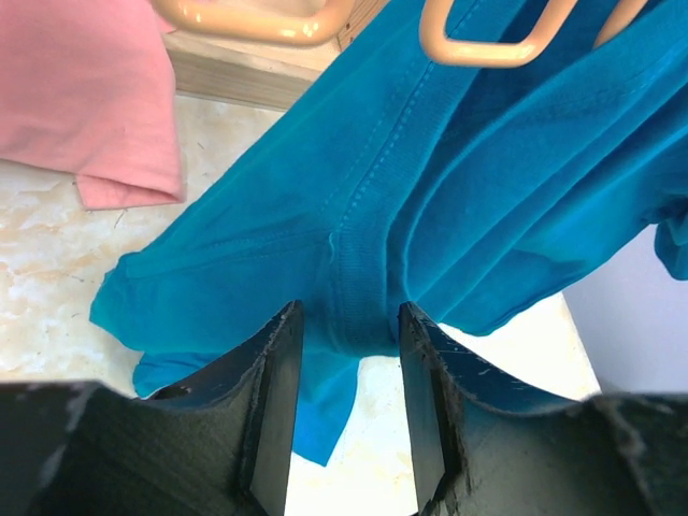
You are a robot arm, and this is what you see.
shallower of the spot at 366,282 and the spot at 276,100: the spot at 366,282
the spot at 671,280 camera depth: 22.9 in
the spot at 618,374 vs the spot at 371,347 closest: the spot at 371,347
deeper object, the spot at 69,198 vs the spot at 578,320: the spot at 578,320
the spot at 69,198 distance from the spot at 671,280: 28.2 in
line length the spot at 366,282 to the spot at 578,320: 25.8 in
